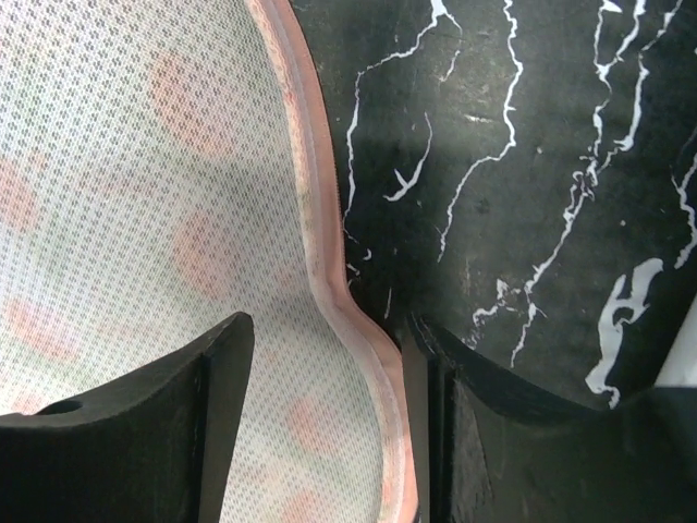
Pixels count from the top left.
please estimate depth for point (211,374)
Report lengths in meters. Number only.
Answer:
0.098
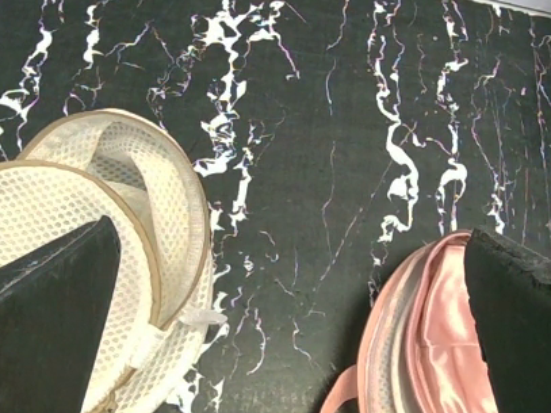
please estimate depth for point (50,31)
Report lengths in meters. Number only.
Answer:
0.427
